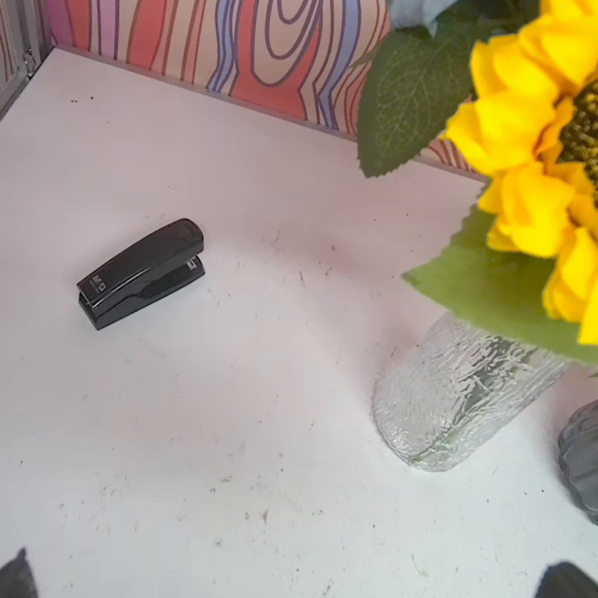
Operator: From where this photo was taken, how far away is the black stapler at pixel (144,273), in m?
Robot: It's about 0.382 metres away.
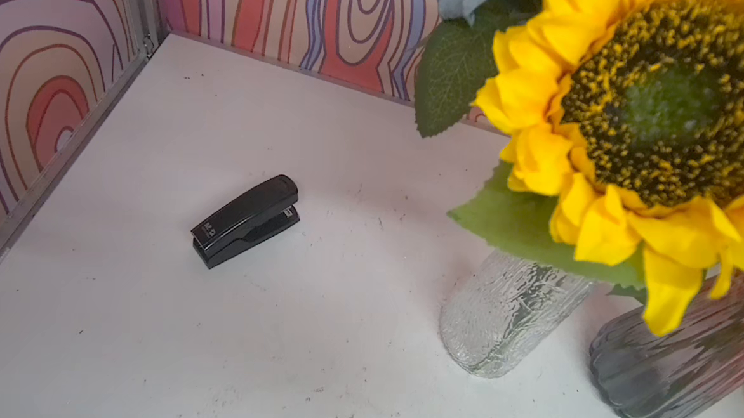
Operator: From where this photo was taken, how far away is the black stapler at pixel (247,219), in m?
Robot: It's about 0.384 metres away.
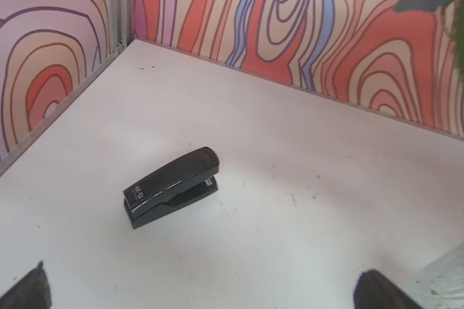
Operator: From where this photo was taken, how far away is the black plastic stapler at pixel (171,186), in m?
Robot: It's about 0.302 metres away.
